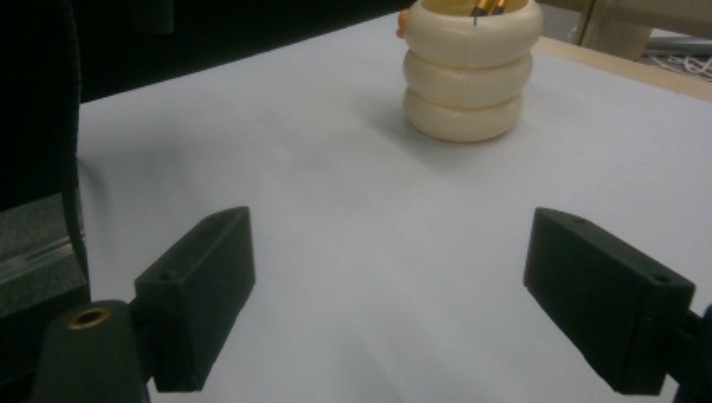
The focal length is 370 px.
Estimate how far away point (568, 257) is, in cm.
8.6
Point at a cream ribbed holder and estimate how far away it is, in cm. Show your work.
Location: (467, 57)
Edge pixels: (403, 71), (529, 71)
Apparent span = 529 - 403 = 126 px
Real span: about 9.5 cm
Depth = focal length * real span / apparent span = 370 * 9.5 / 126 = 27.9 cm
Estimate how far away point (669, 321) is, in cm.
6.7
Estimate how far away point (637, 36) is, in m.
1.438
